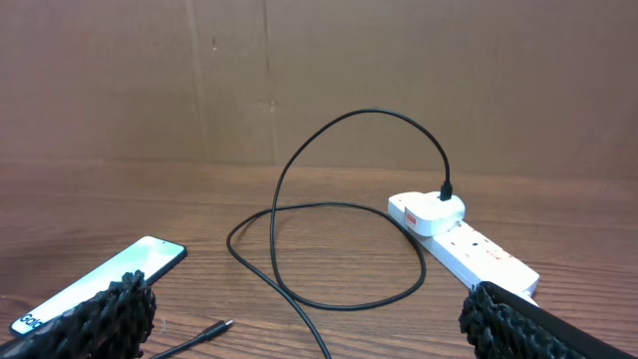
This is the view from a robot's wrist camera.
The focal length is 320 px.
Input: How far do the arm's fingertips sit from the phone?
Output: approximately 36.1 centimetres
